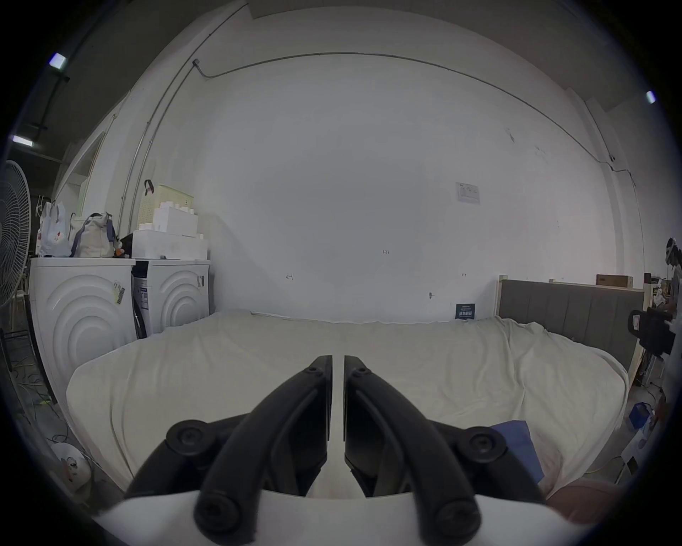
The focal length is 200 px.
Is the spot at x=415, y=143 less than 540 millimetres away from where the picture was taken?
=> no
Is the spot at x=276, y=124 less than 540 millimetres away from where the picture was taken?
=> no
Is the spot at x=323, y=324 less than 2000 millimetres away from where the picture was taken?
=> yes
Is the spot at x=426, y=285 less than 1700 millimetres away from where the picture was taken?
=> yes
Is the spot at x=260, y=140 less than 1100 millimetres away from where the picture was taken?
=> no
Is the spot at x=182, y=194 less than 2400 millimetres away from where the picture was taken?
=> yes
